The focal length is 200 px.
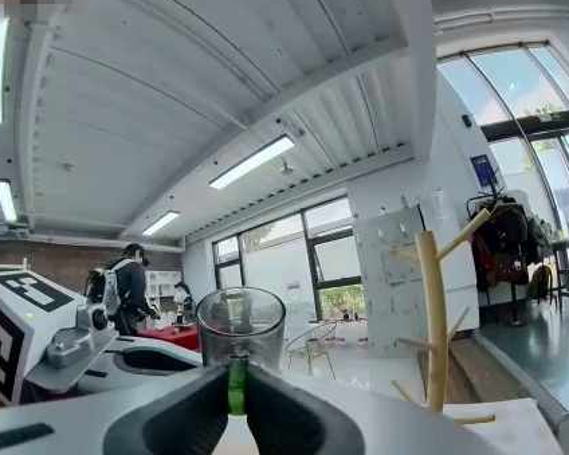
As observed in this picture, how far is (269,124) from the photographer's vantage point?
2289 millimetres

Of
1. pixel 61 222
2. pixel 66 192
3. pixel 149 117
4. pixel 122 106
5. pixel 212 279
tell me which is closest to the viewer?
pixel 122 106

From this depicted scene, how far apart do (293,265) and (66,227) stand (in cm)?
477.4

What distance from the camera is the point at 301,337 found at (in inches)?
114.39

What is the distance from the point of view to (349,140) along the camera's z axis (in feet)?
9.30

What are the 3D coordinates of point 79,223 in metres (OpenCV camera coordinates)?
(-3.932, -0.288, 2.768)

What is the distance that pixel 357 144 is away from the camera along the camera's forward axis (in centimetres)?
294.9

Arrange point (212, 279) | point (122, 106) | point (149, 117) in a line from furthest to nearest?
1. point (212, 279)
2. point (149, 117)
3. point (122, 106)

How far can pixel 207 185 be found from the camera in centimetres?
320.2

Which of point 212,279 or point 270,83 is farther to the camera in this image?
point 212,279

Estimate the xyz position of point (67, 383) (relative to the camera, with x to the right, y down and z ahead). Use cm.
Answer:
(-11.3, 8.0, 4.8)

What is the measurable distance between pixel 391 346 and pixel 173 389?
9.774ft

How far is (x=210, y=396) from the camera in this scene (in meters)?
0.07

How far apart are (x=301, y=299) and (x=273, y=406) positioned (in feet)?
10.95

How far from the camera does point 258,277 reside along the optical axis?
13.911ft

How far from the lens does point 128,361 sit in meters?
0.10

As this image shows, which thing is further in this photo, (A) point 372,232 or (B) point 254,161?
(A) point 372,232

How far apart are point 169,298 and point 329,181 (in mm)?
4404

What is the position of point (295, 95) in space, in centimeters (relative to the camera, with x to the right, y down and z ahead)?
(14.5, -121.3, 180.9)

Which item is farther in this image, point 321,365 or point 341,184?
point 341,184

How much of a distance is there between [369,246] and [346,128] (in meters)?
1.53

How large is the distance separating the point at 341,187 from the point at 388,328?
7.464 feet

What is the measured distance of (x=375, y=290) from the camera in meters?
2.54
